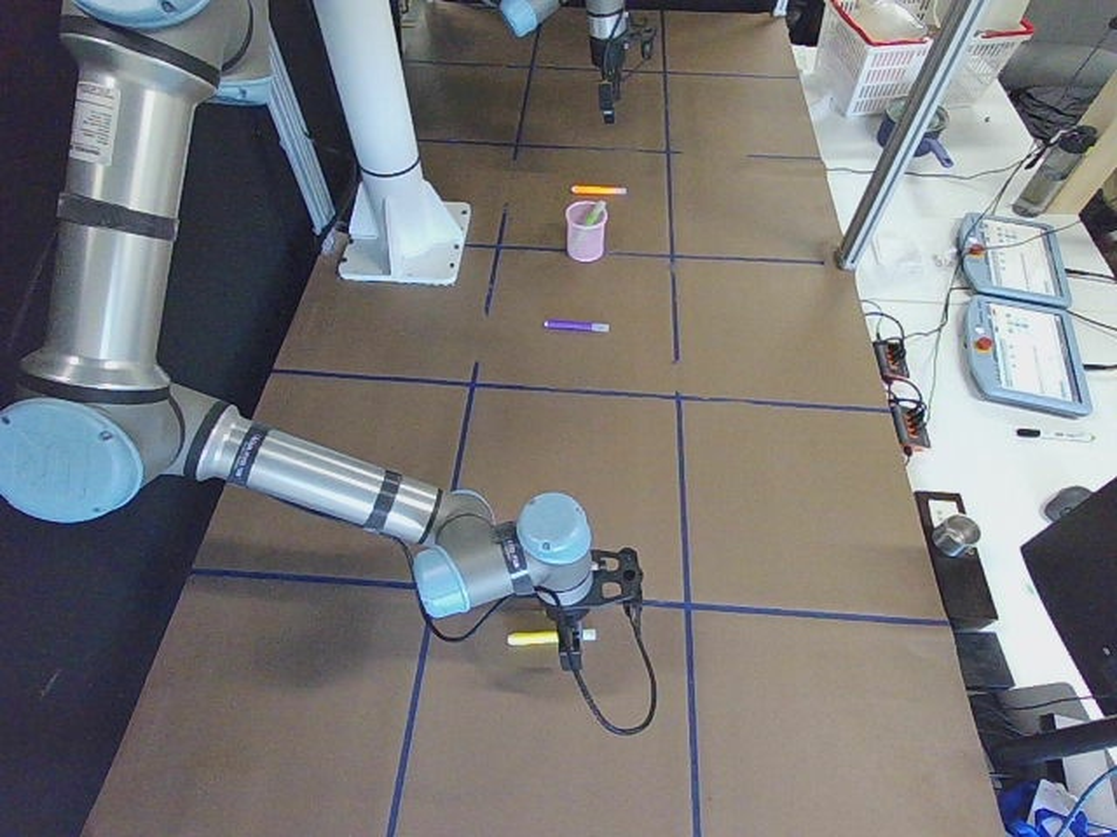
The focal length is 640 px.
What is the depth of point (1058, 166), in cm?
164.0
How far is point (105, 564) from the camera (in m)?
0.972
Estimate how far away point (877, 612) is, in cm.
100.2
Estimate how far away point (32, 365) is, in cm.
55.1
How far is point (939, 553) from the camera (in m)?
1.080
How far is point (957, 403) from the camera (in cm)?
135.7
